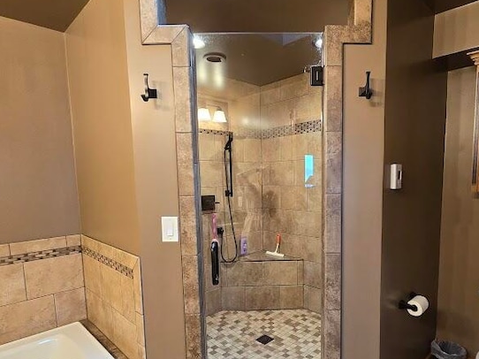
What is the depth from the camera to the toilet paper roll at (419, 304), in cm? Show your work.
Edge pixels: (418, 294), (418, 317)
Actual span across the line of sight: about 13.5 cm
Span in the image = 317 - 294 = 23 px
Focal length: about 310 px
Distance from the camera = focal length * actual span / span in the image = 310 * 13.5 / 23 = 182.0 cm
